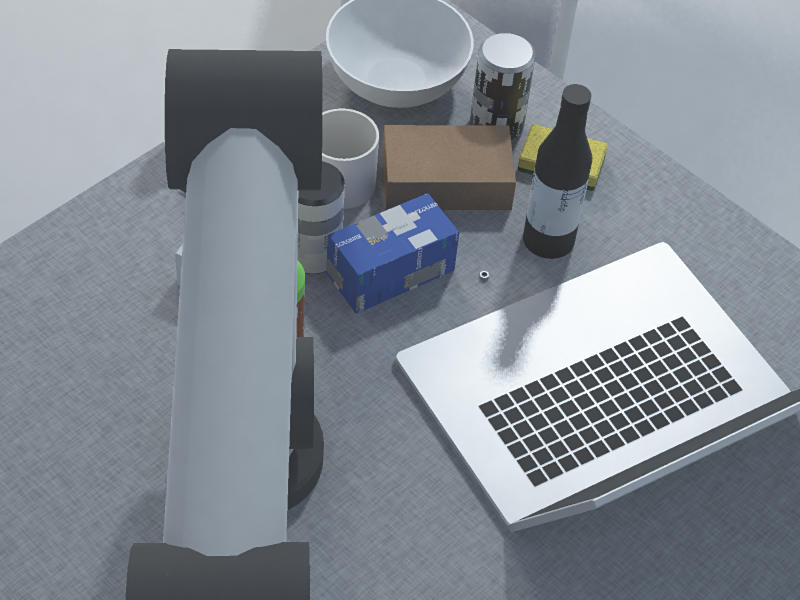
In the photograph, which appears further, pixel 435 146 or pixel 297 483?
pixel 435 146

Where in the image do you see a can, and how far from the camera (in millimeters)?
(503,82), 1917 millimeters

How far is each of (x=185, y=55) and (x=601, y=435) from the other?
67.5cm

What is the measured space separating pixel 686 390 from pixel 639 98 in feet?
4.323

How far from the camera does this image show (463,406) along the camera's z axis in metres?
1.743

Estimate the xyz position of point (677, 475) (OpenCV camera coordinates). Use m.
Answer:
(0.286, 0.181, 1.719)

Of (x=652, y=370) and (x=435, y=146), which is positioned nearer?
(x=652, y=370)

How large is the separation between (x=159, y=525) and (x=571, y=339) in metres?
0.487

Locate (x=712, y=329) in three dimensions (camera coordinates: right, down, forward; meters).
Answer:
(0.342, 0.032, 1.825)

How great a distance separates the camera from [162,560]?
1.088 m

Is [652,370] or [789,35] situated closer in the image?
[652,370]

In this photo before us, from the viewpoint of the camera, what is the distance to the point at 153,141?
9.407 ft

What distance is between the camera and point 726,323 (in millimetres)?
1832

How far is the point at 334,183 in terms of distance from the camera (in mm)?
1779

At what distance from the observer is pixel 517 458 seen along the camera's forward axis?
1706 mm

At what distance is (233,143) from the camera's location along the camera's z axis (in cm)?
124.2

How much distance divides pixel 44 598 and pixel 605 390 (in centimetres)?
61.4

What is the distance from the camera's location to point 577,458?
1.709 metres
